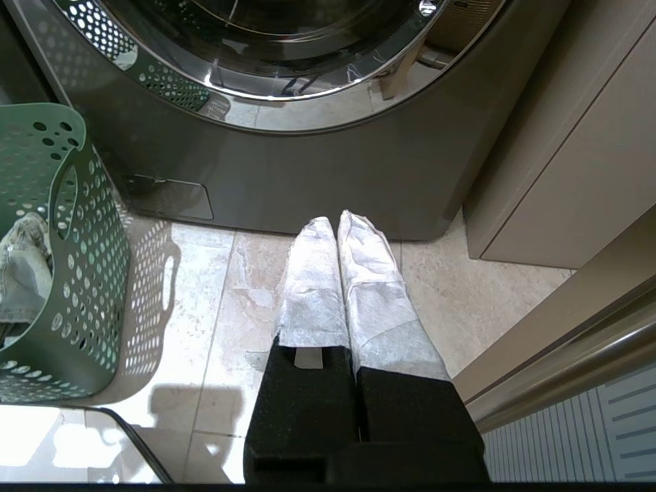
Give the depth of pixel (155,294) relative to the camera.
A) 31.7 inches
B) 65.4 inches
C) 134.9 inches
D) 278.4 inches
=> A
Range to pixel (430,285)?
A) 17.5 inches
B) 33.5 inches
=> B
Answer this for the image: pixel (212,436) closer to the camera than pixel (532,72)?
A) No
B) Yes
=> A
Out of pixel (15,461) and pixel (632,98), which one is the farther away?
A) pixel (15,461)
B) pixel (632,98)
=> A
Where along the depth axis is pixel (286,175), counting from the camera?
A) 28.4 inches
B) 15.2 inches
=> A
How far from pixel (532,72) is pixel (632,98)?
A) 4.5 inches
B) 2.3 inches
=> A
